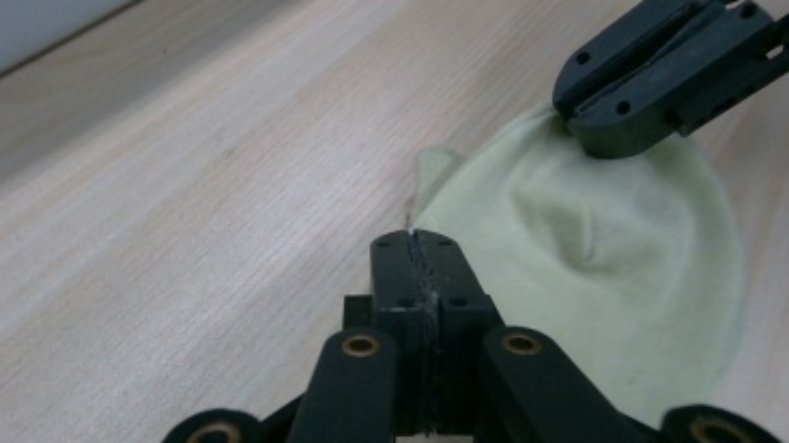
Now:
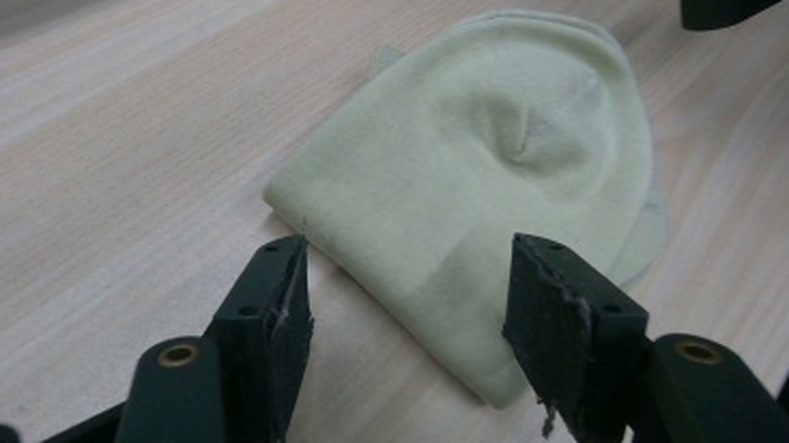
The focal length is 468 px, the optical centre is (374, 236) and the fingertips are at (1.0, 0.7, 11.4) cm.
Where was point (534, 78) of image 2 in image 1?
[588, 181]
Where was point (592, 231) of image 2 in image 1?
[683, 338]
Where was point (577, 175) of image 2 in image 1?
[656, 271]
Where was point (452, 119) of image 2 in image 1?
[511, 232]
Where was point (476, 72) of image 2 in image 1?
[527, 179]
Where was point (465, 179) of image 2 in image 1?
[535, 296]
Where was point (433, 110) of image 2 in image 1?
[494, 225]
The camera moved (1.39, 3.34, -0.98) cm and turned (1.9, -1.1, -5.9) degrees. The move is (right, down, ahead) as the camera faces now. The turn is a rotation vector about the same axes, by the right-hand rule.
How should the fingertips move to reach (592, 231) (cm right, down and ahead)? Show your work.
Match in image 1: (683, 338)
Lens distortion: small
Without the rotation = (683, 338) rotated by (-1.9, 1.1, 5.9) degrees = (686, 388)
Disparity in y = 388 - 231 = 157 px
Pixels from centre = 388 - 236 = 152 px
Depth = (focal length * move down - pixels from centre * move ahead) / disparity = (468 * 3.34 - 152 * (-0.98)) / 157 = (1563.12 - (-148.96)) / 157 = 1712.08 / 157 = 10.9 cm
Right of the camera = (x - centre x) * depth / focal length = (592 - 374) * 10.9 / 468 = 5.1 cm
Down from the camera = (y - centre y) * depth / focal length = (231 - 236) * 10.9 / 468 = -0.1 cm
Offset = (right, down, depth) - fingertips = (5.1, -0.1, 10.9) - (1.0, 0.7, 11.4) = (4.1, -0.8, -0.5) cm
Between the fingers? maybe
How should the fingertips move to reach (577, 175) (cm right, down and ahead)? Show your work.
Match in image 1: (656, 271)
Lens distortion: small
Without the rotation = (656, 271) rotated by (-1.9, 1.1, 5.9) degrees = (664, 317)
Disparity in y = 317 - 175 = 142 px
Pixels from centre = 317 - 236 = 81 px
Depth = (focal length * move down - pixels from centre * move ahead) / disparity = (468 * 3.34 - 81 * (-0.98)) / 142 = (1563.12 - (-79.38)) / 142 = 1642.5 / 142 = 11.6 cm
Right of the camera = (x - centre x) * depth / focal length = (577 - 374) * 11.6 / 468 = 5.0 cm
Down from the camera = (y - centre y) * depth / focal length = (175 - 236) * 11.6 / 468 = -1.5 cm
Offset = (right, down, depth) - fingertips = (5.0, -1.5, 11.6) - (1.0, 0.7, 11.4) = (4.0, -2.2, 0.2) cm
Between the fingers? no
